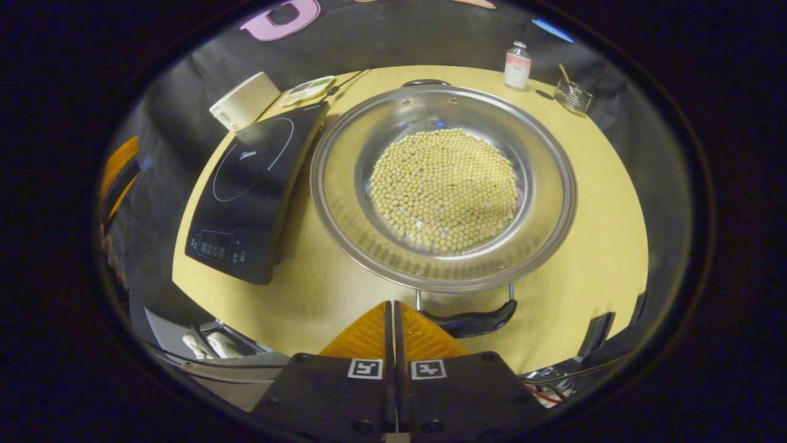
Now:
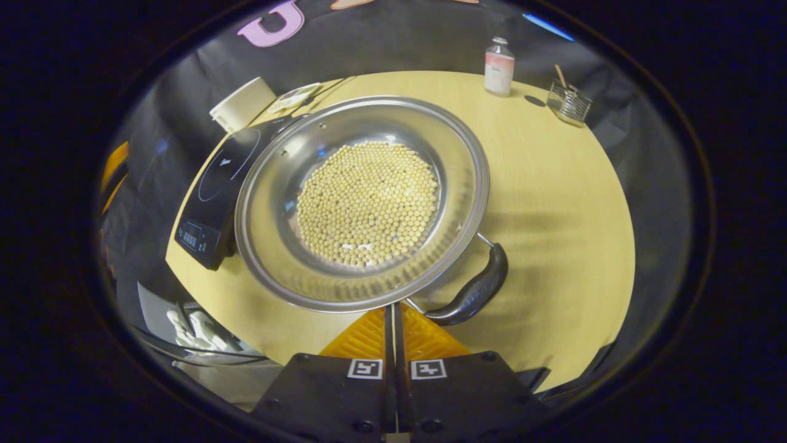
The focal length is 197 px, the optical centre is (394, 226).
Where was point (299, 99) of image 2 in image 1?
[317, 91]
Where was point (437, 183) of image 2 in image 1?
[511, 166]
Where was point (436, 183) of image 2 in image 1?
[510, 166]
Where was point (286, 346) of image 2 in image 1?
hidden
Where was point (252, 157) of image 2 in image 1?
[295, 143]
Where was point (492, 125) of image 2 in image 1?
hidden
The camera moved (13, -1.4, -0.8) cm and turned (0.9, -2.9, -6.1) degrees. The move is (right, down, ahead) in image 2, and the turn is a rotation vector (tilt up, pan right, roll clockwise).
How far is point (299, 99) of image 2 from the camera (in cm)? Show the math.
Same point in image 1: (317, 91)
Lens distortion: too large to triangulate
Estimated depth ≈ 40.1 cm
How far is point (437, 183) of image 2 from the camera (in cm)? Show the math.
Same point in image 1: (511, 166)
Lens distortion: too large to triangulate
Estimated depth ≈ 22.8 cm
